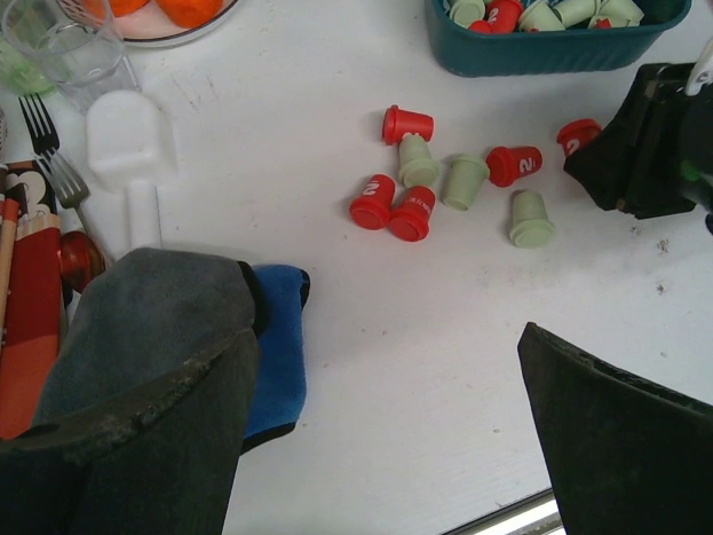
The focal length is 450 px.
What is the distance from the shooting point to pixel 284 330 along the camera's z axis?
1.136ft

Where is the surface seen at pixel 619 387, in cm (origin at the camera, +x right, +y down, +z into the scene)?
(5.0, 2.3, 8.5)

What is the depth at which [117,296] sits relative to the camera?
0.341 m

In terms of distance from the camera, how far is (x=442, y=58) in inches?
17.74

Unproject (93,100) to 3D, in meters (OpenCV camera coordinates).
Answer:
(-0.243, -0.154, 0.409)

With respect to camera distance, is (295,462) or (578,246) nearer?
(295,462)

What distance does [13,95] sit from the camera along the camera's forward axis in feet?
1.423

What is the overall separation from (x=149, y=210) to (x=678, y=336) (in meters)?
0.470

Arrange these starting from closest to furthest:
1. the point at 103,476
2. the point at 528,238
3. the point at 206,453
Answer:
the point at 103,476
the point at 206,453
the point at 528,238

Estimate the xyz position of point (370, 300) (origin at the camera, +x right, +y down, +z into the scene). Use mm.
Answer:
(12, 28, 382)

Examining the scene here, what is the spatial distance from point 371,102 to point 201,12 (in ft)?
0.630

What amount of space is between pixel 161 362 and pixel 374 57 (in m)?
0.361

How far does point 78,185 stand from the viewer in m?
0.411

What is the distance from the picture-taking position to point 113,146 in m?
0.382

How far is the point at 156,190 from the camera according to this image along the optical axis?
41.0cm

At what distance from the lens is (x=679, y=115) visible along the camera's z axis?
274mm

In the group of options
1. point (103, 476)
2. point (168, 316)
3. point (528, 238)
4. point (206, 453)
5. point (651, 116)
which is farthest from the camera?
point (528, 238)

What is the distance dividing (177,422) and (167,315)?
0.265 m

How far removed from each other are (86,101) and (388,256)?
1.031 ft

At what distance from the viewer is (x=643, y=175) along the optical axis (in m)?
0.300

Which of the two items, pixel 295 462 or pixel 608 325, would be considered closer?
pixel 295 462

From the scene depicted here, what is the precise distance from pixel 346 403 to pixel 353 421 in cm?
1.4

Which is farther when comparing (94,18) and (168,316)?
(94,18)
